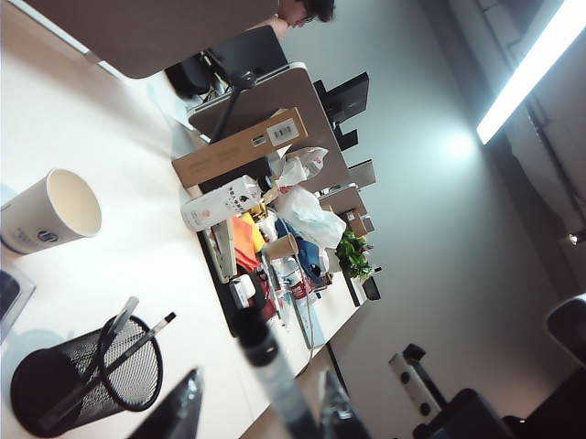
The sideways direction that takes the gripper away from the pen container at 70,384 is right.
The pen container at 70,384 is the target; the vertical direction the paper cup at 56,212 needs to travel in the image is down.
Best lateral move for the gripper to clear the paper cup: right.
